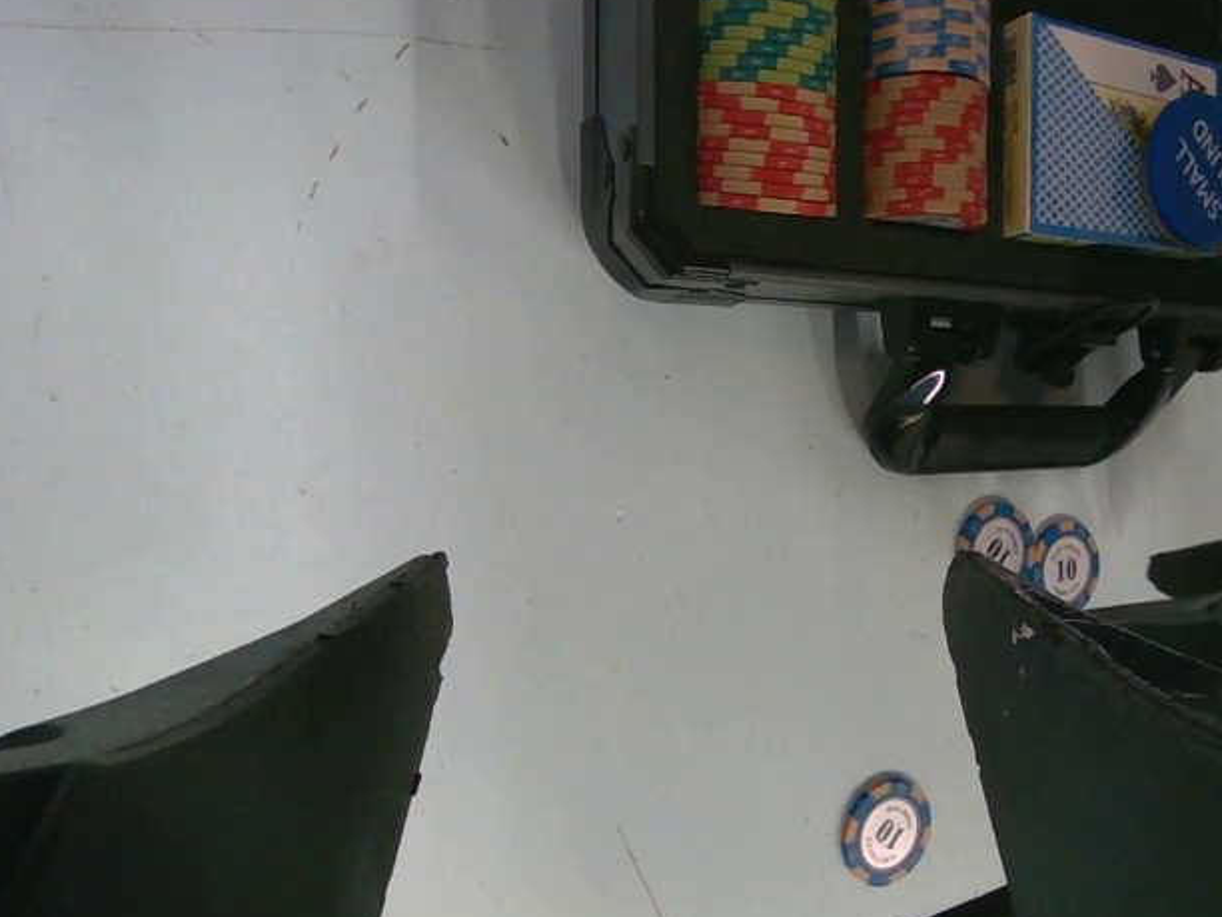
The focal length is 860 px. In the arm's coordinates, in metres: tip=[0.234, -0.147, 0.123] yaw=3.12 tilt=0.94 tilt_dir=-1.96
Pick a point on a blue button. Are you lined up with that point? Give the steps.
Blue button: at (1199, 146)
Where the gripper would land if it went straight down: (522, 525)
Offset right in the picture ≈ 0.203 m
Offset up in the picture ≈ 0.119 m
Picture right, in the arm's axes = (cos(yaw), sin(yaw)) = (cos(3.12), sin(3.12)) = (-1.000, 0.022)
Picture up, in the arm's axes = (-sin(yaw), cos(yaw)) = (-0.022, -1.000)
Move = offset right · picture right + offset up · picture up = 0.203 · (-1.000, 0.022) + 0.119 · (-0.022, -1.000) = (-0.206, -0.115) m
Target = tip + move = (0.234, -0.147) + (-0.206, -0.115) = (0.028, -0.262) m
Length of the move = √((-0.206)² + (-0.115)²) = 0.236 m
Lined up (within 0.02 m)? 0.236 ≥ 0.02, so no
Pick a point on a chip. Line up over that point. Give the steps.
Chip: at (887, 816)
Where the gripper would land if it went straight down: (522, 525)
Offset right in the picture ≈ 0.137 m
Offset up in the picture ≈ -0.114 m
Picture right, in the arm's axes = (cos(yaw), sin(yaw)) = (cos(3.12), sin(3.12)) = (-1.000, 0.022)
Picture up, in the arm's axes = (-sin(yaw), cos(yaw)) = (-0.022, -1.000)
Move = offset right · picture right + offset up · picture up = 0.137 · (-1.000, 0.022) + (-0.114) · (-0.022, -1.000) = (-0.134, 0.117) m
Target = tip + move = (0.234, -0.147) + (-0.134, 0.117) = (0.100, -0.030) m
Length of the move = √((-0.134)² + 0.117²) = 0.178 m
Already lined up (within 0.02 m)? 0.178 ≥ 0.02, so no
